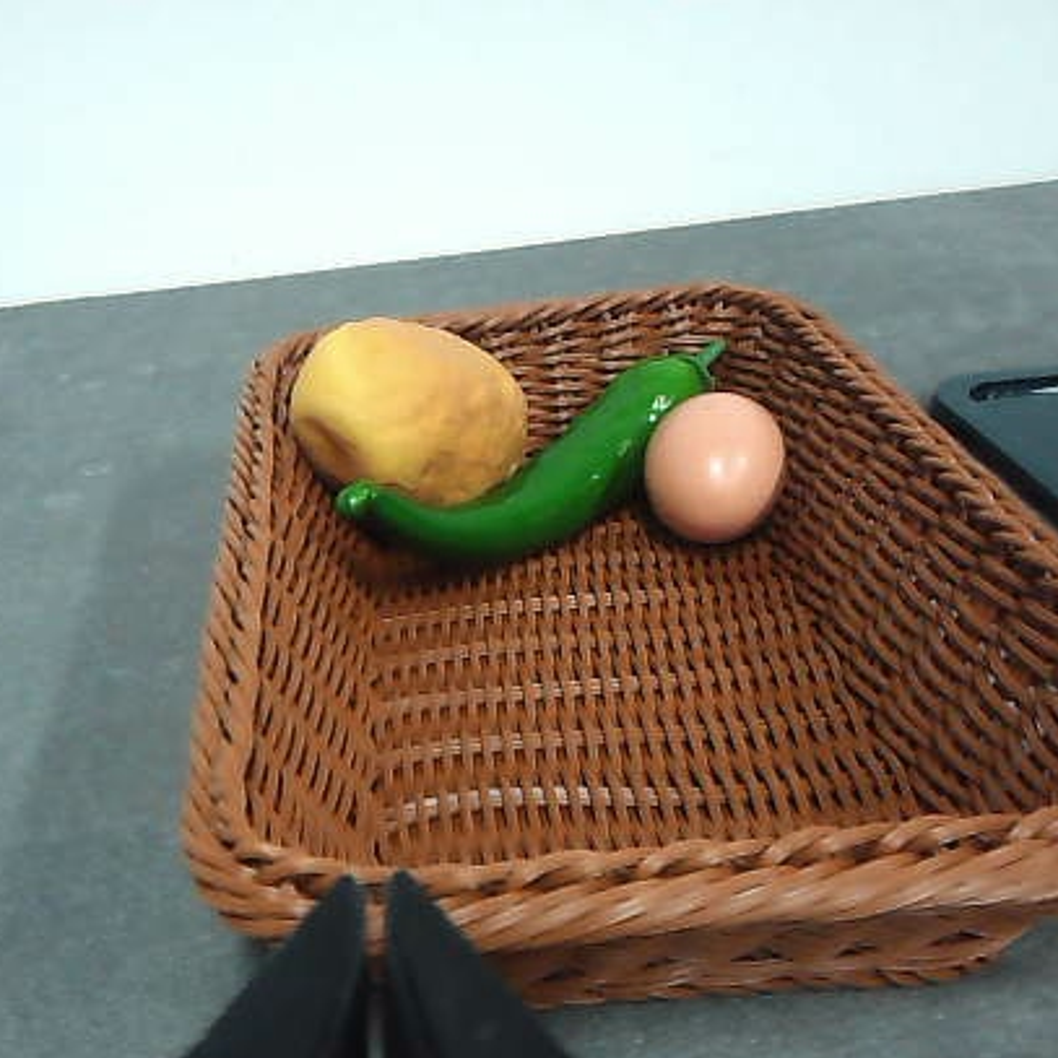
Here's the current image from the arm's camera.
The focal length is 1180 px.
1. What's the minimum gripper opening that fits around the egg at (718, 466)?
About 4.1 cm.
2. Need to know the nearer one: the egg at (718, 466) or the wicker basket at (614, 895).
The wicker basket.
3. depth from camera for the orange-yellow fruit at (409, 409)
About 34.9 cm.
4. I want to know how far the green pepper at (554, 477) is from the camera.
About 38.1 cm.
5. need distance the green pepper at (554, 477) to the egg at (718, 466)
About 5.1 cm.
